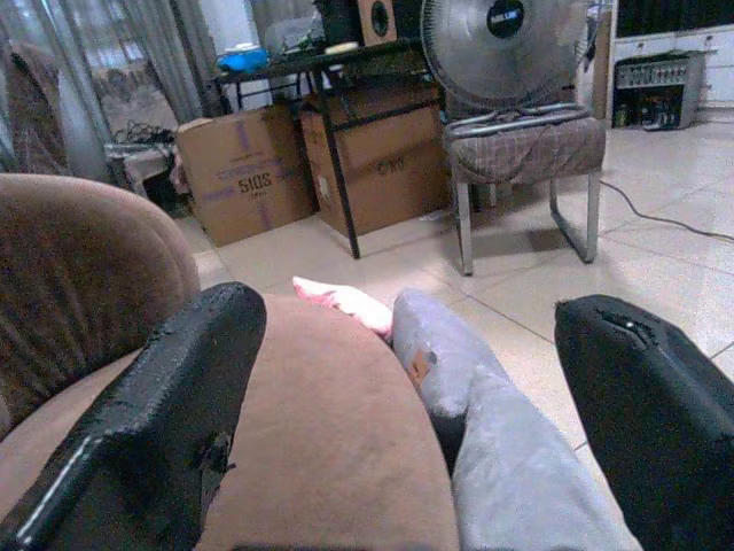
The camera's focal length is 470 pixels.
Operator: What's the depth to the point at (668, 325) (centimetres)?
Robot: About 7.6 centimetres from the camera.
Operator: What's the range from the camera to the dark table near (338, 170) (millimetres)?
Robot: It's 1583 millimetres away.
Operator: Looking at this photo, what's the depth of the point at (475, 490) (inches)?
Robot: 13.6 inches from the camera.
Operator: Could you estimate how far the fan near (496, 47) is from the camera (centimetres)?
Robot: The fan near (496, 47) sits about 125.7 centimetres away.
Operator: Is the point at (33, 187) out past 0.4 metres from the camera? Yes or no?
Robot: Yes
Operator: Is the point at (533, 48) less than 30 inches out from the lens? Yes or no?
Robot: No
